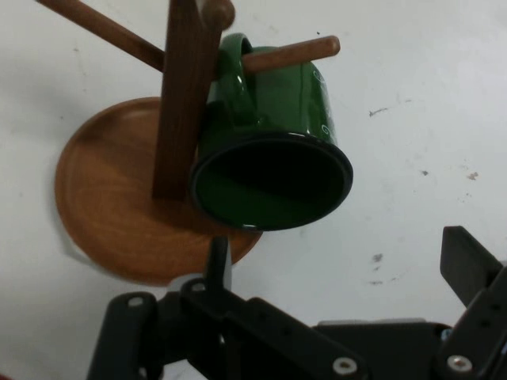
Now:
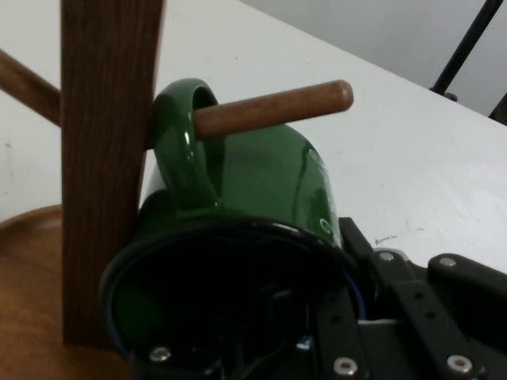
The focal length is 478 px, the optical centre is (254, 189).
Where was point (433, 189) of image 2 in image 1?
[424, 64]
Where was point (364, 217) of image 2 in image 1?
[361, 93]
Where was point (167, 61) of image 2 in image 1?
out of view
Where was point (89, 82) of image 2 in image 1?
[181, 52]
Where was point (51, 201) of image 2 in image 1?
[118, 94]
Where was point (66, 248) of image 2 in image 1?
[159, 141]
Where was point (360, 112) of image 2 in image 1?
out of view
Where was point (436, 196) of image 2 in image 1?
[426, 71]
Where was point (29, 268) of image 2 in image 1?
[119, 148]
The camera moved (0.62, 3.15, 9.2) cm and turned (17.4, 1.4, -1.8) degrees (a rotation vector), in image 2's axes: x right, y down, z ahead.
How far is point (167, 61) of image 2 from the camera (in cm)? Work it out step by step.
Match in image 1: out of view, so can't triangulate
Depth ≈ 43.7 cm
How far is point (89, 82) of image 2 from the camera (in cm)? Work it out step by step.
Match in image 1: (181, 52)
Lens distortion: small
Without the rotation = (181, 52) rotated by (-17.4, -1.4, 1.8) degrees = (174, 198)
Disparity in y = 198 − 82 = 116 px
Pixels from centre = 198 − 189 = 9 px
Depth = (focal length × move down − pixels from centre × move ahead) ÷ disparity = (478 × 3.15 − 9 × 9.2) ÷ 116 = (1505.7 − 82.8) ÷ 116 = 1422.9 ÷ 116 = 12.3 cm
